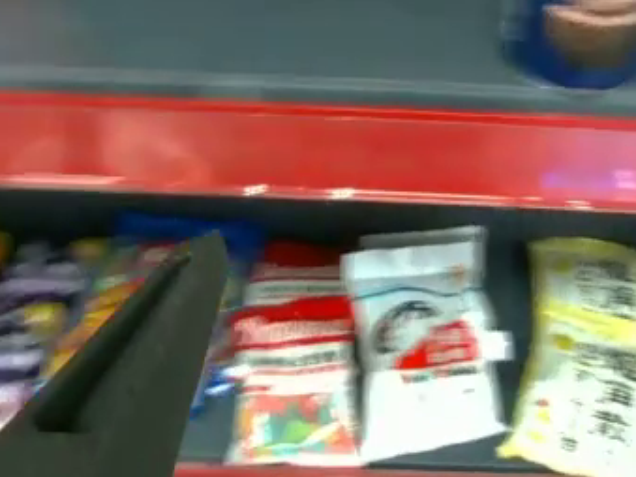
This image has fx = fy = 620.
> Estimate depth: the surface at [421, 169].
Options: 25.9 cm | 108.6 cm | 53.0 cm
25.9 cm
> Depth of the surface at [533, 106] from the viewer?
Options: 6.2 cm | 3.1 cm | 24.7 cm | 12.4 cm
24.7 cm
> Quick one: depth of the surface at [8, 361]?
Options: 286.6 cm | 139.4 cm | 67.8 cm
67.8 cm
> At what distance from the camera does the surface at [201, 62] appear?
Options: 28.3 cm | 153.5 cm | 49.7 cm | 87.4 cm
28.3 cm
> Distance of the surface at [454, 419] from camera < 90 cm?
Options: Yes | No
Yes
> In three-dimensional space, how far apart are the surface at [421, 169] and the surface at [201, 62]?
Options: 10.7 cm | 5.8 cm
10.7 cm
